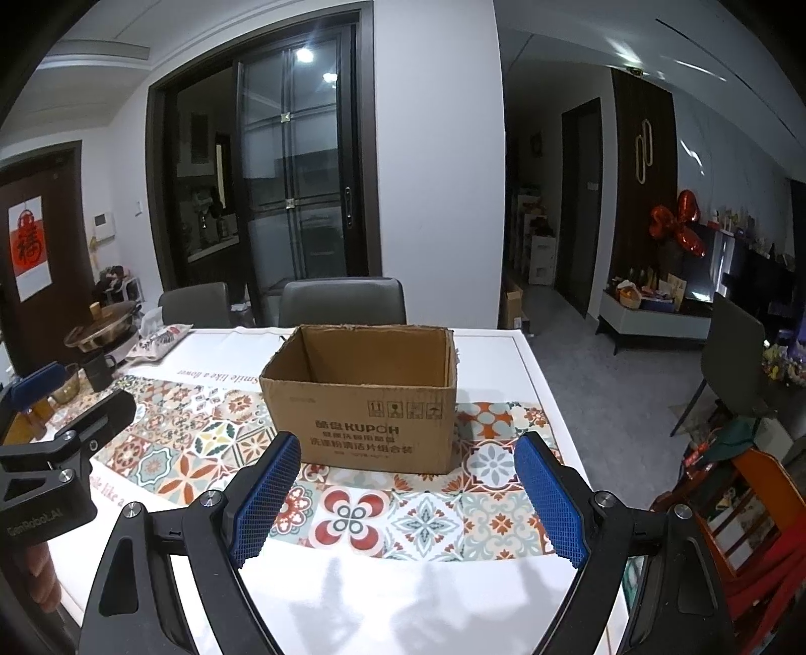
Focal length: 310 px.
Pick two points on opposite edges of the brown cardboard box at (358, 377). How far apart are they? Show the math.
True span ≈ 20.3 cm
Opposite edges: (353, 468), (361, 326)
Apparent span = √((361 − 353)² + (468 − 326)²) = 142 px
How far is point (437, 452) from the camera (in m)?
0.37
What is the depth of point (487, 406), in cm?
51.5
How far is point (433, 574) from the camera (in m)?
0.27
